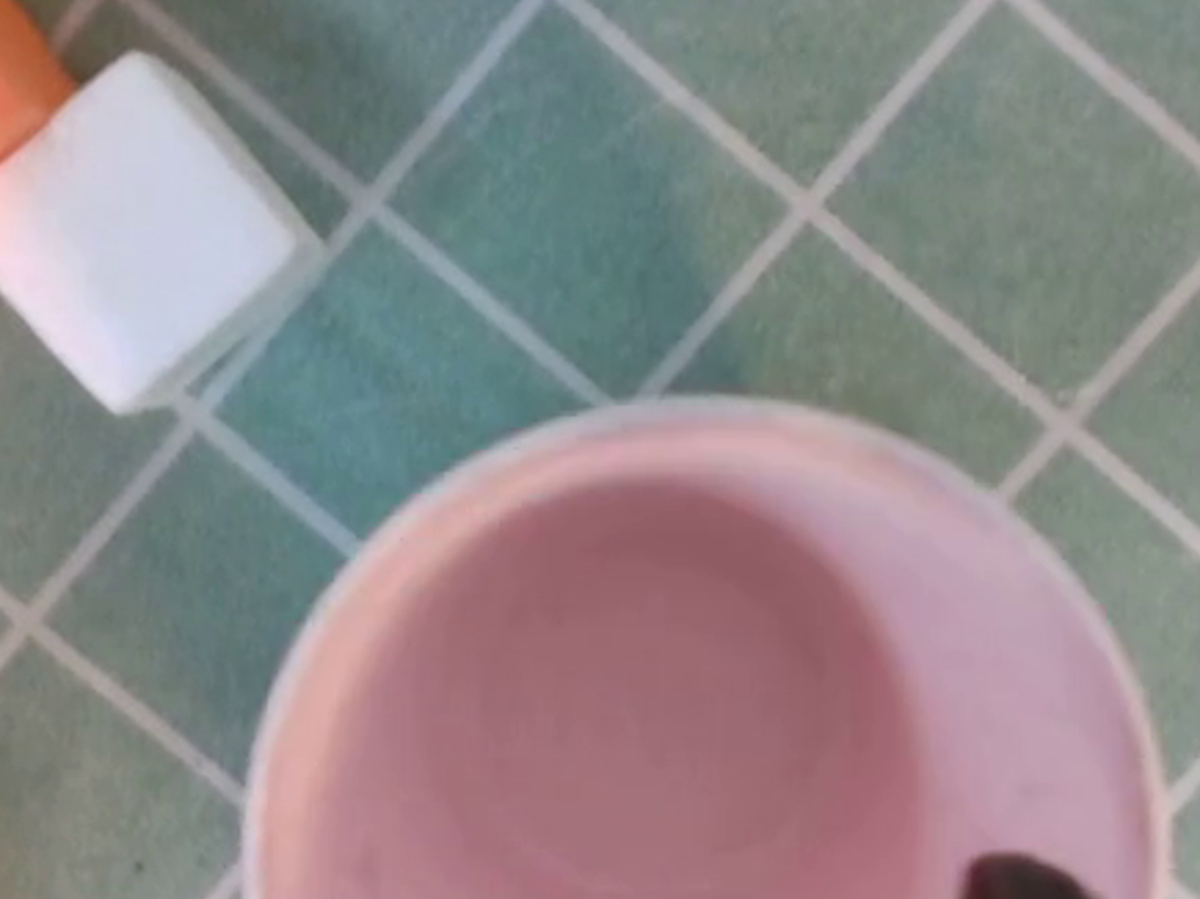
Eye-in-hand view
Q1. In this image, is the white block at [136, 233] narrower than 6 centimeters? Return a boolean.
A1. True

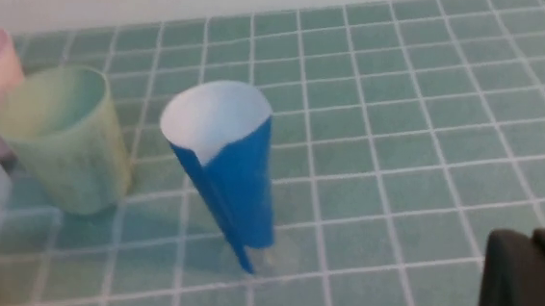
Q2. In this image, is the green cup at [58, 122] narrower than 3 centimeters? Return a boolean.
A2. False

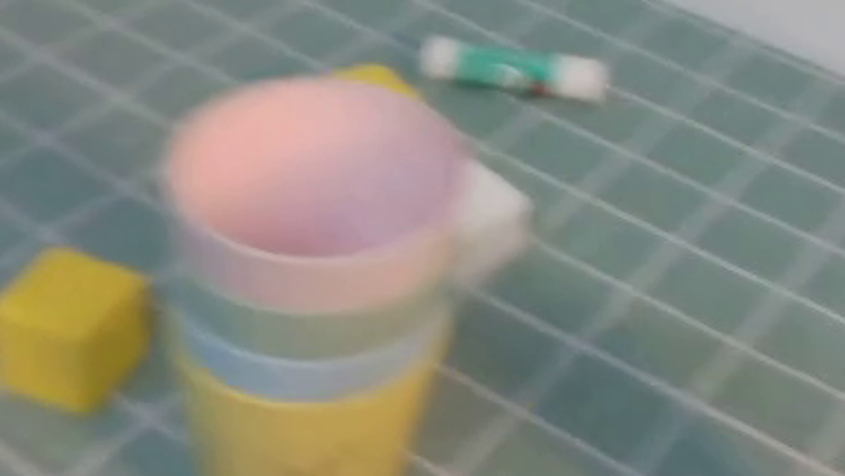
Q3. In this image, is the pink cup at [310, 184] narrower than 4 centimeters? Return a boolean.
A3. False

